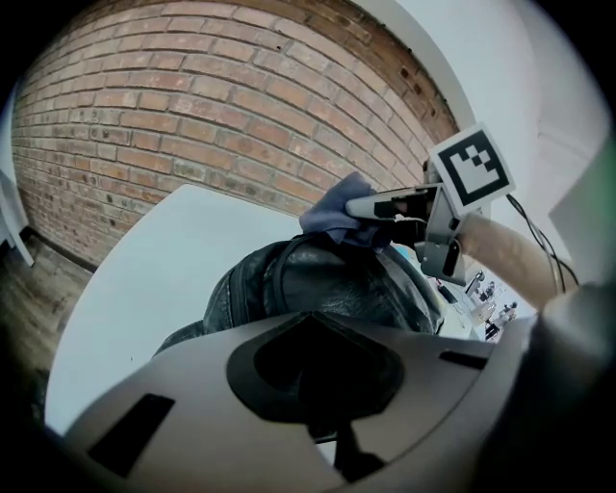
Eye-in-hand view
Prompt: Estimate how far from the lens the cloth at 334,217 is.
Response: Approx. 199 mm.

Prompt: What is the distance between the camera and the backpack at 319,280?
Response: Approx. 156 mm.

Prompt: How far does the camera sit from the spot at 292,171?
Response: Approx. 410 mm.

